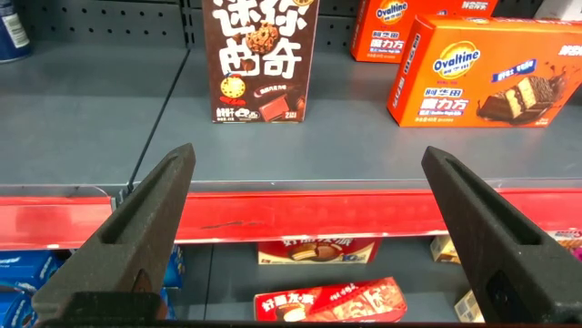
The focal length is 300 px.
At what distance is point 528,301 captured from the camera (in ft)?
0.221

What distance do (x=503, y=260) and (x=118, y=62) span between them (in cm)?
45.3

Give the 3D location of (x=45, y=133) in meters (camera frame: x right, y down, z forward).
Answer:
(-0.221, -0.029, 0.264)

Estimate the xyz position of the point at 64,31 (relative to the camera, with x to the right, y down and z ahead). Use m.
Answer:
(-0.325, -0.193, 0.420)

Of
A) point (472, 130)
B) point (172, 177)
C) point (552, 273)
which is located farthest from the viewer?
point (472, 130)

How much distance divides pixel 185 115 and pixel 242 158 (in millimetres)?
94

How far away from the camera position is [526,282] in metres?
0.068

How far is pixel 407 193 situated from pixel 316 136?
10.0 cm

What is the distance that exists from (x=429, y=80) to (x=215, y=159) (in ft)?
0.712

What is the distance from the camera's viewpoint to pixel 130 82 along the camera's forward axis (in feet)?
1.146

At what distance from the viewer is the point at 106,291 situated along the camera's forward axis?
63 mm

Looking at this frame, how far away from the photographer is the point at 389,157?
0.273 m

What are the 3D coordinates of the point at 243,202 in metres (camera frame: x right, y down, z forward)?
(-0.036, 0.029, 0.232)

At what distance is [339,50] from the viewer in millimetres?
486

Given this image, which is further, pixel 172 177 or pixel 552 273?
pixel 172 177

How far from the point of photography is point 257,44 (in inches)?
10.36

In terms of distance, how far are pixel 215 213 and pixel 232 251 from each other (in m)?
0.464

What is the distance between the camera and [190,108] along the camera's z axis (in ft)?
1.034

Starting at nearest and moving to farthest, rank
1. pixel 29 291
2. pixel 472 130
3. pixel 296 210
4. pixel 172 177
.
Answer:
pixel 172 177 → pixel 296 210 → pixel 472 130 → pixel 29 291

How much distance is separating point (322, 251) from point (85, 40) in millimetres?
563

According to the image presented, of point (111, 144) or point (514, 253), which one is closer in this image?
point (514, 253)

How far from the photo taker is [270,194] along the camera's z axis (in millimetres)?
234

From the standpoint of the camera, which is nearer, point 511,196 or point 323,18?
point 511,196
